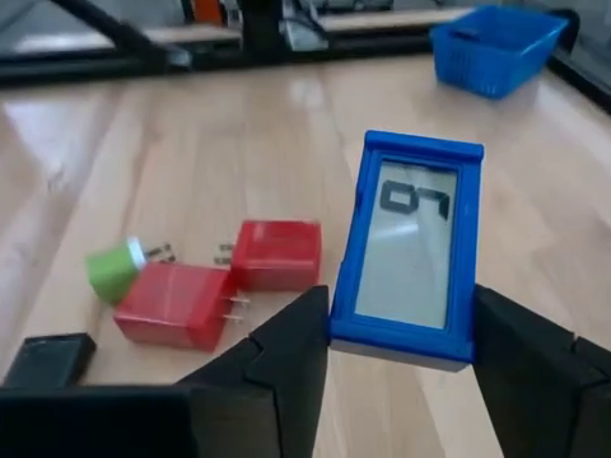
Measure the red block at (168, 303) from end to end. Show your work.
Physical span ≈ 6.1 cm
Edges: (125, 298), (229, 312)
Span in the image = √((229 - 125)² + (312 - 298)²) = 105 px
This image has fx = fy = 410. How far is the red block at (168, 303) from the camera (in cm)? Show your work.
Depth = focal length · physical span / span in the image = 410 · 6.1 / 105 = 23.8 cm
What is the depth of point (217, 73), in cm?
52.9
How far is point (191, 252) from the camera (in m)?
0.306
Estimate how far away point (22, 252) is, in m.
0.305
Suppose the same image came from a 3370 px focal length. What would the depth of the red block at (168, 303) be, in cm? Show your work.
Depth = focal length · physical span / span in the image = 3370 · 6.1 / 105 = 195.8 cm
